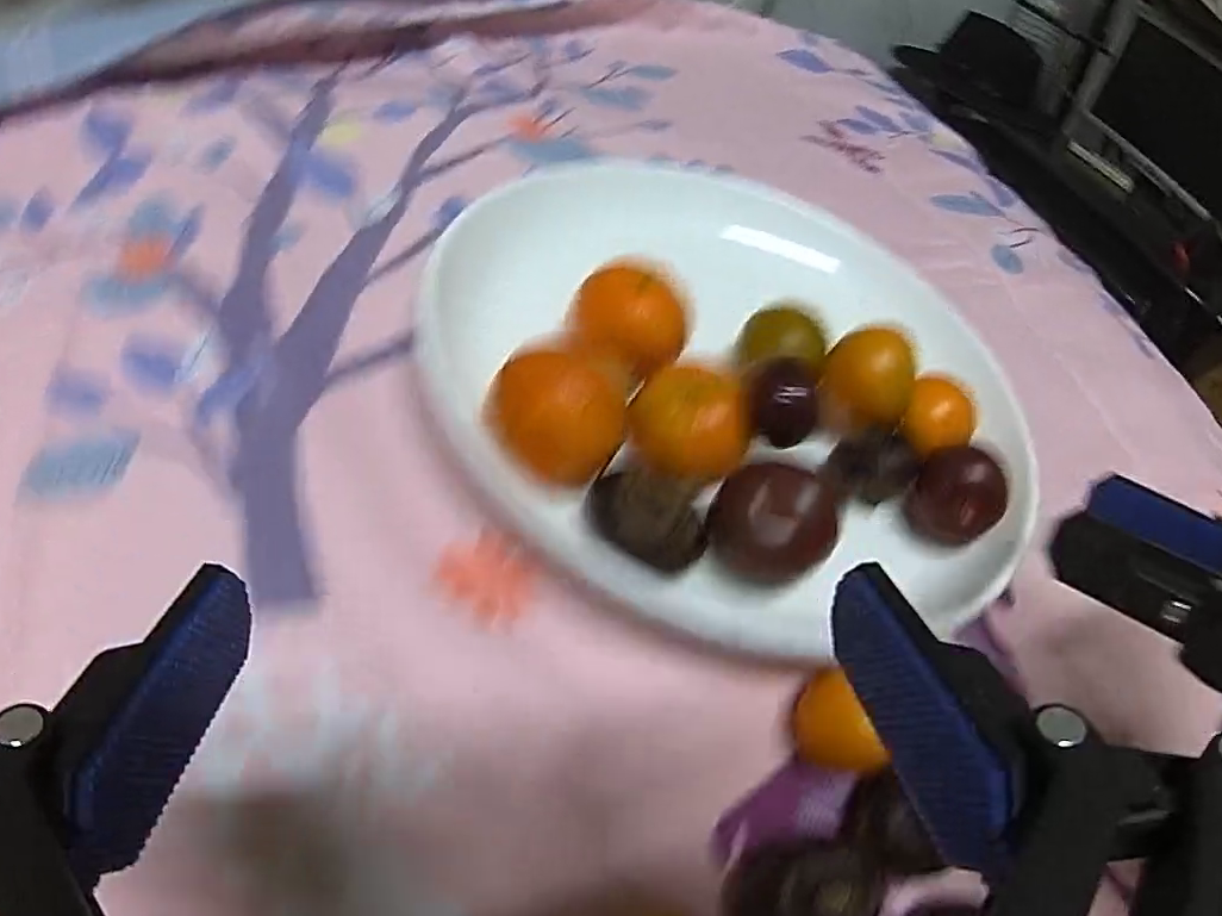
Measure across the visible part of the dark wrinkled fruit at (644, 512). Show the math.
Real size: about 3.8 cm
Endpoints: (591, 486), (706, 544)
Size in the image = sqrt((706 - 591)^2 + (544 - 486)^2) = 129 px
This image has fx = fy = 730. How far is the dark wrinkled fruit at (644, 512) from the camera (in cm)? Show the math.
Distance = focal length * real size / size in the image = 730 * 3.8 / 129 = 21.5 cm
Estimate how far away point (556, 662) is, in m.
0.198
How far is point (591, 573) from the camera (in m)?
0.185
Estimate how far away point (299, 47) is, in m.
0.431
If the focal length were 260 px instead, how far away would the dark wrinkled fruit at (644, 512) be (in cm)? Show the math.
Distance = focal length * real size / size in the image = 260 * 3.8 / 129 = 7.7 cm
